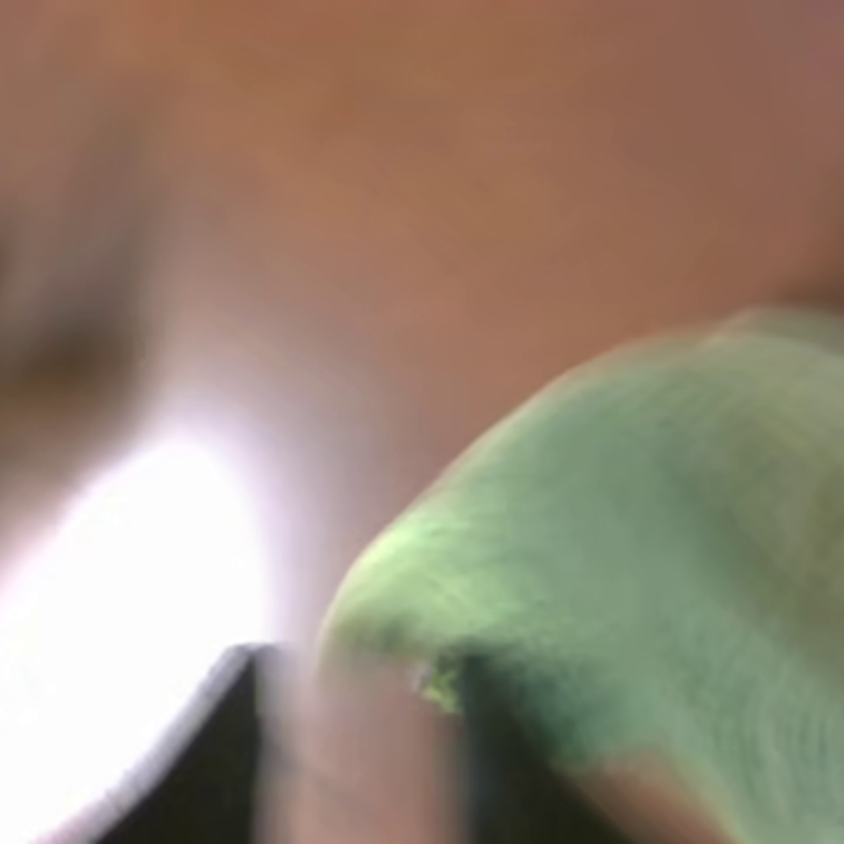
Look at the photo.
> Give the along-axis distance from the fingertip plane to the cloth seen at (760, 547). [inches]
7.4 in.
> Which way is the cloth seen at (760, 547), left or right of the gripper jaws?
Right.
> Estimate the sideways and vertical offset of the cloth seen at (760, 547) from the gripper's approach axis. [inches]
6.6 in right, then 4.1 in down.
